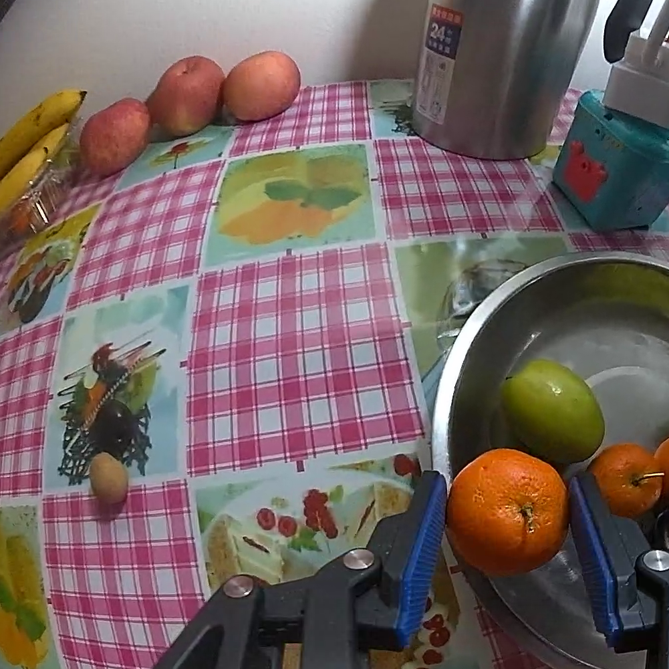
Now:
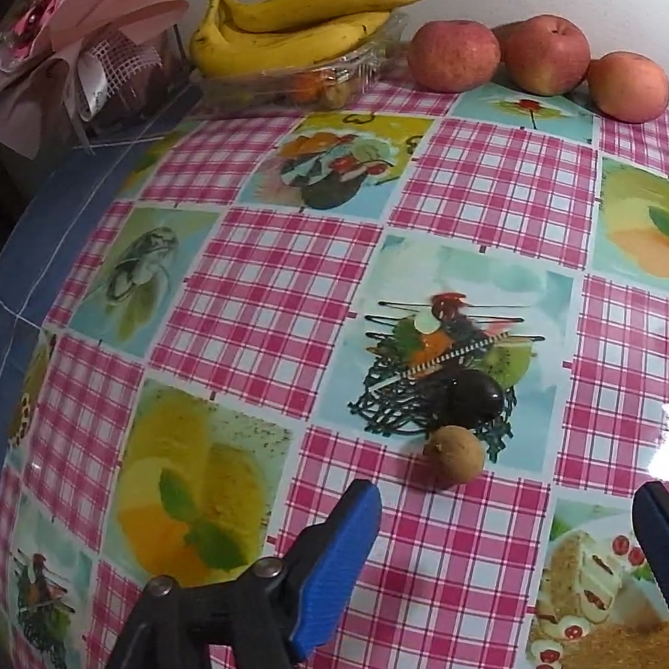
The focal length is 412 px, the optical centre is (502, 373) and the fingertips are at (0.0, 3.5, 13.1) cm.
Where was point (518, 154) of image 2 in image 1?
[155, 199]
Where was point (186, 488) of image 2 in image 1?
[5, 583]
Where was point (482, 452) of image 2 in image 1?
[120, 469]
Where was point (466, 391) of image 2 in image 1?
[105, 421]
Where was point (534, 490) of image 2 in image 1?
[176, 489]
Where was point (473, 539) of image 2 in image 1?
[147, 550]
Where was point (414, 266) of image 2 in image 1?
[81, 337]
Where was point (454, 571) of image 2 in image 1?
[144, 585]
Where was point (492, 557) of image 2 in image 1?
[165, 562]
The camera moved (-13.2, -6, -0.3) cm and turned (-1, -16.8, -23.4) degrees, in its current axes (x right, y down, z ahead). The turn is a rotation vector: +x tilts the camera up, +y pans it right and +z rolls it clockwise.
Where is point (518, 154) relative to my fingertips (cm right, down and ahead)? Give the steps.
Same point in image 1: (155, 199)
Lens distortion: too large to triangulate
Depth ~ 26.6 cm
Right of the camera ~ 1.1 cm
Down from the camera ~ -15.8 cm
Offset = (right, down, depth) - fingertips = (1.1, -15.8, 26.6) - (0.0, 3.5, 13.1) = (1.1, -19.3, 13.5) cm
If I closed now, would that point be between the fingertips? no
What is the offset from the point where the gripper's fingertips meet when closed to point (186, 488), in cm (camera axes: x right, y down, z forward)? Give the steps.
Same point in image 1: (5, 583)
Lens distortion: too large to triangulate
Depth ~ 16.4 cm
Right of the camera ~ -16.8 cm
Down from the camera ~ 6.1 cm
Offset = (right, down, depth) - fingertips = (-16.8, 6.1, 16.4) - (0.0, 3.5, 13.1) = (-16.8, 2.6, 3.3) cm
If I closed now, would that point be between the fingertips? no
